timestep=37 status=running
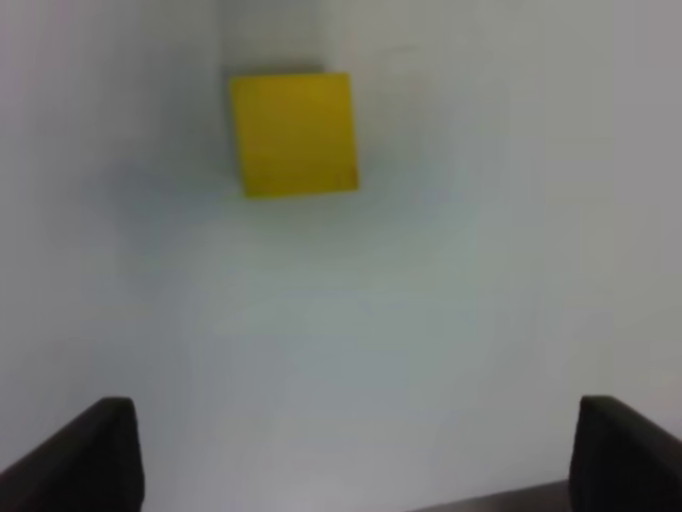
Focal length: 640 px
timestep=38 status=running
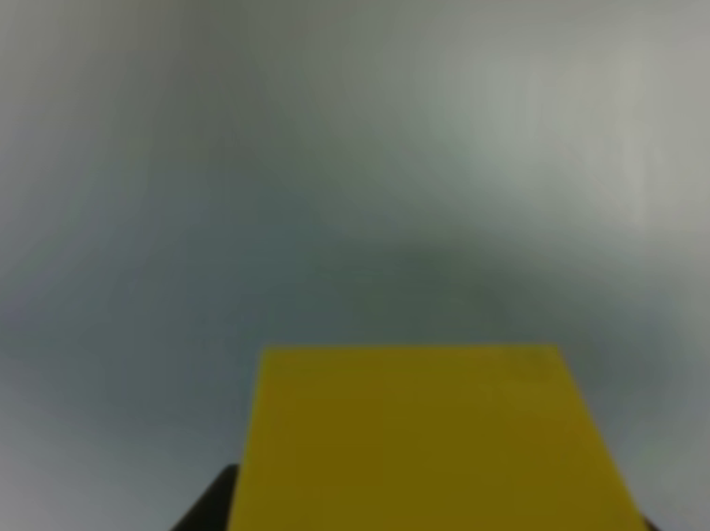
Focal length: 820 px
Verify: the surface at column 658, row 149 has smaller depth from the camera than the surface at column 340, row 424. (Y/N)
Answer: N.
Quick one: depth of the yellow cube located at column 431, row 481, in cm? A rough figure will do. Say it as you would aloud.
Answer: Ten centimetres.
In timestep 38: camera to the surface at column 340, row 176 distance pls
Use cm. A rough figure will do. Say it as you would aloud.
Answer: Sixteen centimetres.
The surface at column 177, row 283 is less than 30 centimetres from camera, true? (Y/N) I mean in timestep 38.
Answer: Y.
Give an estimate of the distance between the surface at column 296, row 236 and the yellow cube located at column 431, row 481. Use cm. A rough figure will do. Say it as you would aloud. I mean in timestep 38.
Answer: Seven centimetres.
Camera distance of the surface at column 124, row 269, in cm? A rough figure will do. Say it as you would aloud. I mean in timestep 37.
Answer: Twenty-three centimetres.
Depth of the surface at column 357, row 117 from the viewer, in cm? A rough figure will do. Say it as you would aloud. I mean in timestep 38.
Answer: Fifteen centimetres.
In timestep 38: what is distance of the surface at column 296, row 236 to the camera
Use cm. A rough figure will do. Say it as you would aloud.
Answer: Sixteen centimetres.
